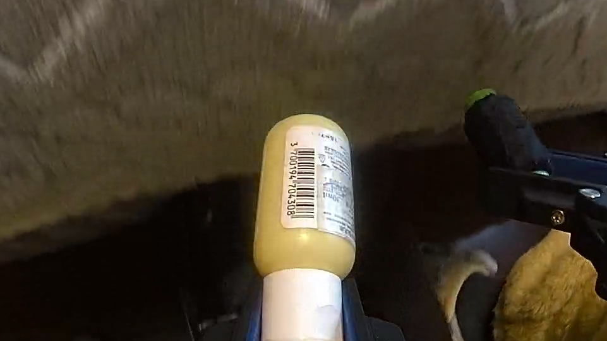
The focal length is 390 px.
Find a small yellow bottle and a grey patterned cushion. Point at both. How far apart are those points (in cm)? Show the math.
Small yellow bottle: at (304, 230), depth ≈ 9.9 cm
Grey patterned cushion: at (69, 2), depth ≈ 8.0 cm
Difference in the image plane ≈ 8.6 cm
Depth difference = 9.9 - 8.0 = 1.9 cm
Straight-line distance = sqrt(difference in the image plane^2 + depth difference^2) = sqrt(8.6^2 + 1.9^2) = 8.8 cm
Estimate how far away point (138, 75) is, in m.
0.111
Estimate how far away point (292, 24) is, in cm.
11.9
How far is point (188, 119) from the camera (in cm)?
14.2
